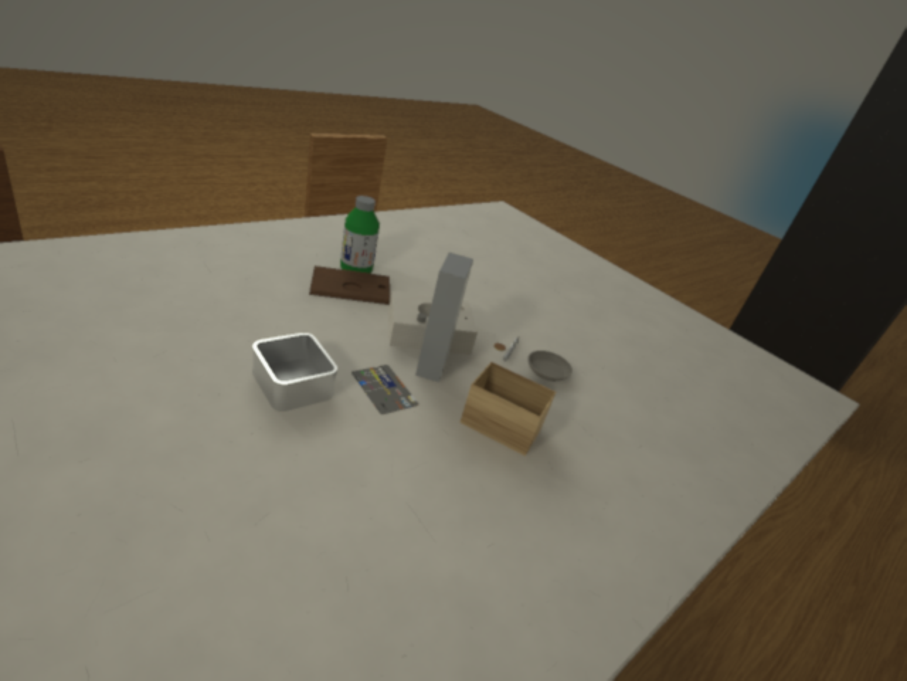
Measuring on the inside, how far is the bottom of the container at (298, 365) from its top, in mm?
38 millimeters
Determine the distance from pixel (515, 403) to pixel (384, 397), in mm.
164 millimeters
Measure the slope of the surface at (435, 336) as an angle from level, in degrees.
90°
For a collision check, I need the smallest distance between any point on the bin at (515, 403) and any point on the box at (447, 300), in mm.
57 millimeters
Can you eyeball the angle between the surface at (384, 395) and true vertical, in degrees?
90°
